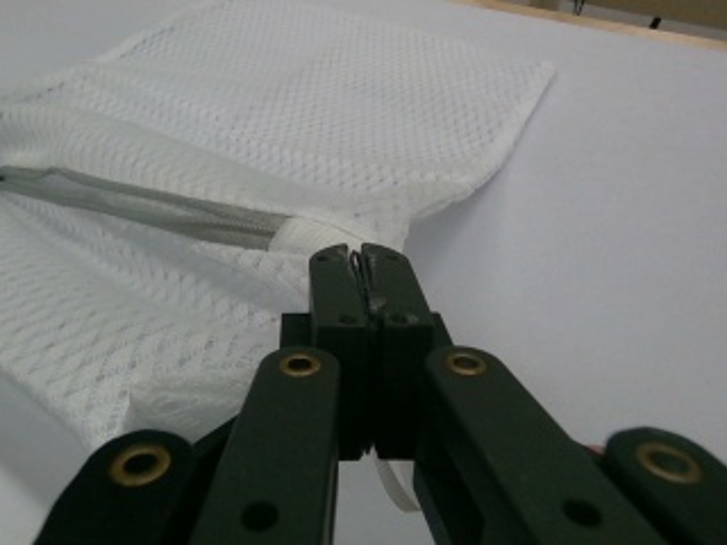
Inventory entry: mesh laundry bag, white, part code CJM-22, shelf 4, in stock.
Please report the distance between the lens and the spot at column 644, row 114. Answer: Approx. 12.1 inches.
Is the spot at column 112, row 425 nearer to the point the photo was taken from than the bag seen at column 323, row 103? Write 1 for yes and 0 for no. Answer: 1
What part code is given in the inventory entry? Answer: The part code is CJM-22.
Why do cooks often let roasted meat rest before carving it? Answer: Resting helps the meat hold on to its juices when it is cut.
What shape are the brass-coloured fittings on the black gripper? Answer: They are round rings with a dark hole in the middle.
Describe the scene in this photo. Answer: A white mesh bag with a zipper lies on a pale, plain surface. A black gripper reaches in from the bottom of the picture, with its jaw tips near the bag. A strip of light wood-coloured edging shows at the top right.
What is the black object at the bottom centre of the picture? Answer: It is a robotic gripper with its two jaws close together.
